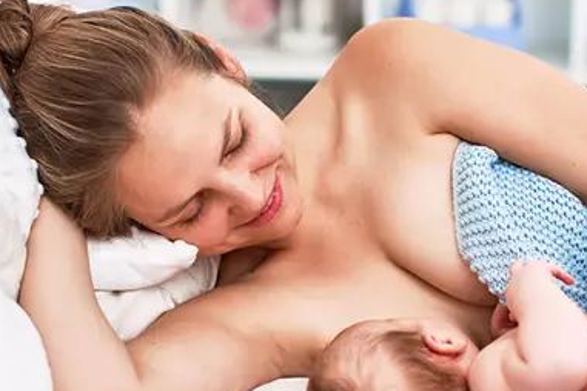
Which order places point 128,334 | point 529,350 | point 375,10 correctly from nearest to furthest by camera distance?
1. point 529,350
2. point 128,334
3. point 375,10

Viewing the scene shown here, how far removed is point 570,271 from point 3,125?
23.0 inches

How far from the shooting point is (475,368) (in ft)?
4.25

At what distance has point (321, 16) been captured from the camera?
3368 mm

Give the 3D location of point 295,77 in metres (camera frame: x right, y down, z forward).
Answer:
(0.00, -0.27, 3.19)

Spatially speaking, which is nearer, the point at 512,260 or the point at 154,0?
the point at 512,260

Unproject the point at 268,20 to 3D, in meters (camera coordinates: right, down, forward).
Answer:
(-0.06, -0.42, 3.42)

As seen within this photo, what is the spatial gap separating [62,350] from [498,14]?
2118mm

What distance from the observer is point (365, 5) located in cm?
325

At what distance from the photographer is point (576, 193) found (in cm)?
150

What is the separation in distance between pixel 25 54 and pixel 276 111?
367 millimetres

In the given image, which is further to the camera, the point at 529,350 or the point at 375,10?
the point at 375,10

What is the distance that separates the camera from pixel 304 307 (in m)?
1.50

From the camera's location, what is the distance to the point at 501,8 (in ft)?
10.6

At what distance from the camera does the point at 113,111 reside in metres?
1.37

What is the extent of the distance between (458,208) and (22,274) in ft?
1.49

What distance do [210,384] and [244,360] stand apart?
6cm

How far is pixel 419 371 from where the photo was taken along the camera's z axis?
4.25 ft

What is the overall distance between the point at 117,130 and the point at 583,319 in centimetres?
48

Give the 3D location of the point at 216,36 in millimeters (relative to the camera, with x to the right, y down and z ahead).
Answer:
(-187, -386, 3428)

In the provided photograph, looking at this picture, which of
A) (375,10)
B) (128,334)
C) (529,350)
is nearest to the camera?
(529,350)

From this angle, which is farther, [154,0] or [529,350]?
[154,0]

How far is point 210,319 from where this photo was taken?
148 cm
